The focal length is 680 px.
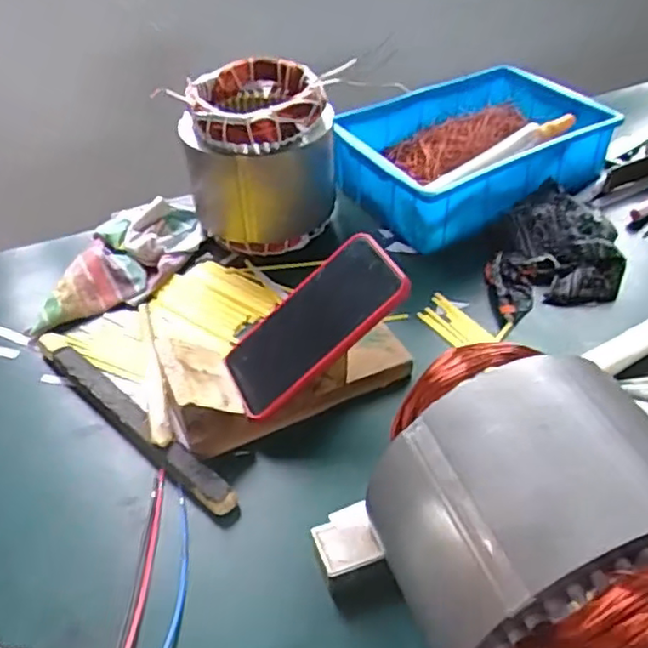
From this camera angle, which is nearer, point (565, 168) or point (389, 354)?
point (389, 354)

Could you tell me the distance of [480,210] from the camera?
0.747m

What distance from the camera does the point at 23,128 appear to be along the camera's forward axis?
1.057 meters

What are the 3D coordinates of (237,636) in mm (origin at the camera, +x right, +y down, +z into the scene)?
(-58, 209, 454)

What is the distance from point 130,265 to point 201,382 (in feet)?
0.708

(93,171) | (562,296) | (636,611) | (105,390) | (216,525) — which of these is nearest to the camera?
(636,611)

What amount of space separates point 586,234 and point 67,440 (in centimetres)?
53.6

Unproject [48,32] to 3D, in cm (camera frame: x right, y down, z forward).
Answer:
(-39.0, -41.3, 96.1)

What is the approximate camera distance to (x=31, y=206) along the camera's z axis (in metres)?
1.095

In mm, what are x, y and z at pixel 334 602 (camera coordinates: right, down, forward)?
(7, 187, 454)

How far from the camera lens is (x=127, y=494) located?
1.718 ft

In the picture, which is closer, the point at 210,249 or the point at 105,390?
the point at 105,390

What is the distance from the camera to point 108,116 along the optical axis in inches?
40.11

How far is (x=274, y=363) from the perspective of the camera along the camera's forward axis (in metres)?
0.578

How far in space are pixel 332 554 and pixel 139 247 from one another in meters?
0.400

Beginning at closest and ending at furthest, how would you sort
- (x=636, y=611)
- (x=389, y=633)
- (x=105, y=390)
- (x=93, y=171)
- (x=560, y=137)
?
1. (x=636, y=611)
2. (x=389, y=633)
3. (x=105, y=390)
4. (x=560, y=137)
5. (x=93, y=171)

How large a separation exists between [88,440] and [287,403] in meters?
0.170

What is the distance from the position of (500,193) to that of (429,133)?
136mm

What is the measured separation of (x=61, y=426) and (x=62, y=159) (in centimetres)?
62.5

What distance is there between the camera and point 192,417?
510mm

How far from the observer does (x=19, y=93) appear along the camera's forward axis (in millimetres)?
1027

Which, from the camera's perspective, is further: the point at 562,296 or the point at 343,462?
the point at 562,296

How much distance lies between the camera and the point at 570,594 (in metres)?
0.279
